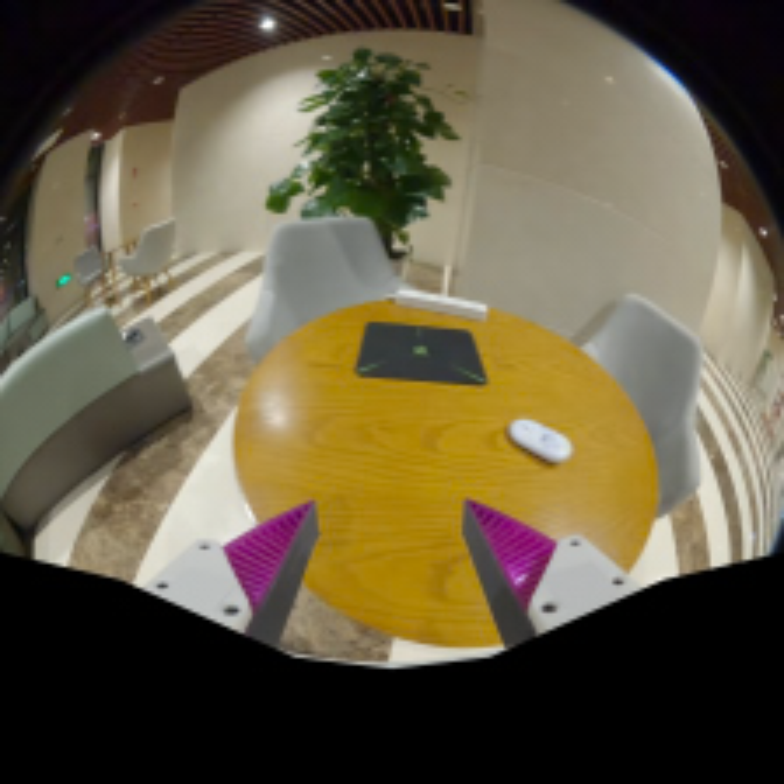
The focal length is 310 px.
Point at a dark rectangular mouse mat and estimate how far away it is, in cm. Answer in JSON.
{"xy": [425, 351], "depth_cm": 62.1}
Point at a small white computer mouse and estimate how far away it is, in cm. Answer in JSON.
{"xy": [540, 439], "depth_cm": 42.4}
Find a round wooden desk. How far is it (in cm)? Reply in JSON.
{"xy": [351, 439], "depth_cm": 43.4}
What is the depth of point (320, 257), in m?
1.208
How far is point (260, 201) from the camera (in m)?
3.313
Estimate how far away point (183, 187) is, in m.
3.124
